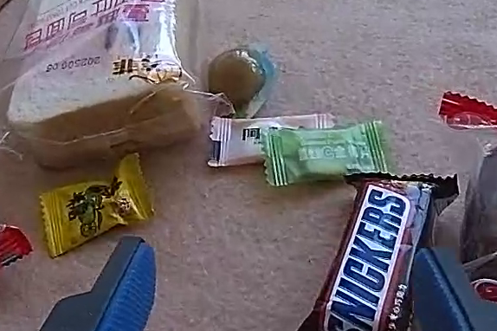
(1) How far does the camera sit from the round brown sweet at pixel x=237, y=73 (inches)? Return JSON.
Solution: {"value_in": 8.5}
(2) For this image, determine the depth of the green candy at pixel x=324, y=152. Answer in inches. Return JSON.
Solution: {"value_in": 7.6}
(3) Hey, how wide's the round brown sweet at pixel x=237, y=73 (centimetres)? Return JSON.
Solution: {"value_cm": 2.6}
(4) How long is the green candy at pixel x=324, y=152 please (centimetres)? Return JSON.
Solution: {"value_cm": 4.7}
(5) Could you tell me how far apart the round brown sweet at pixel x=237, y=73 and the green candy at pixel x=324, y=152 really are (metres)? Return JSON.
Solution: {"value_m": 0.050}
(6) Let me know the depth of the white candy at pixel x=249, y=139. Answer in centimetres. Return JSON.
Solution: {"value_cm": 20.6}
